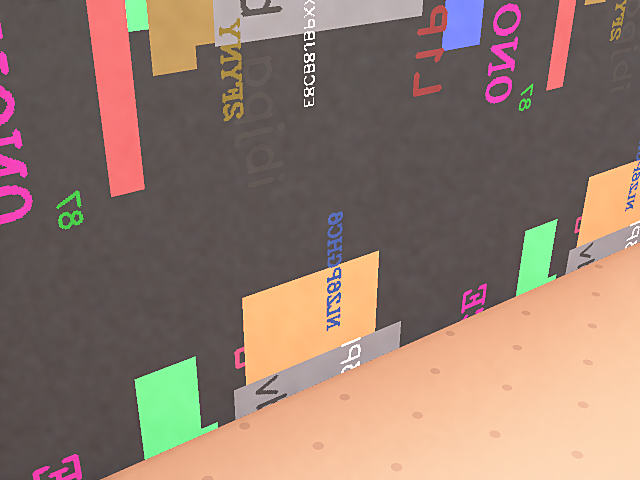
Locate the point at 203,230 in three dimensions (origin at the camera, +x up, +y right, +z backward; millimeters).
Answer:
(2, -25, -165)

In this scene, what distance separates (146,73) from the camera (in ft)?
0.471

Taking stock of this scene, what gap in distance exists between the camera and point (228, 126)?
15.8cm

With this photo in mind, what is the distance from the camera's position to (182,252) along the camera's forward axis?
0.164 metres

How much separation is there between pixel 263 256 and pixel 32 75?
67 millimetres

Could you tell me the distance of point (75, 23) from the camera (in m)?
0.132

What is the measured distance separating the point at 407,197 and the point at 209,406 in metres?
0.072

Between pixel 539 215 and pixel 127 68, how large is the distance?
142 mm

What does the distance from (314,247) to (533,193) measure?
0.263ft

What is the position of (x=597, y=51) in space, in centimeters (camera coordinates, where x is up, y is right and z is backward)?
(5.4, 8.0, -22.2)

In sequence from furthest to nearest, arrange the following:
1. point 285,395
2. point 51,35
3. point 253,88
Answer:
point 285,395 → point 253,88 → point 51,35

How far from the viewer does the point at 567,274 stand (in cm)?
26.0

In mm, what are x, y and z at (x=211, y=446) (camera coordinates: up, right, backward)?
(-50, -26, -186)

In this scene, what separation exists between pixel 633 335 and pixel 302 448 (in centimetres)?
10.9

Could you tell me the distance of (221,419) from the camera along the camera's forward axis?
0.190m

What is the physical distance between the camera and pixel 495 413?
0.197 metres

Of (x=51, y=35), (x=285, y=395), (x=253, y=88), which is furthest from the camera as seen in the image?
(x=285, y=395)

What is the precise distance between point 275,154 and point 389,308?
0.064m

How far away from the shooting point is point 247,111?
160mm

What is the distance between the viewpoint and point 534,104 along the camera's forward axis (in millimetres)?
214

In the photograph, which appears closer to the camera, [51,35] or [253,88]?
[51,35]

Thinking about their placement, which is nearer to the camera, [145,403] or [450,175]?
[145,403]

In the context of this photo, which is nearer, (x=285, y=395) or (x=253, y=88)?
(x=253, y=88)
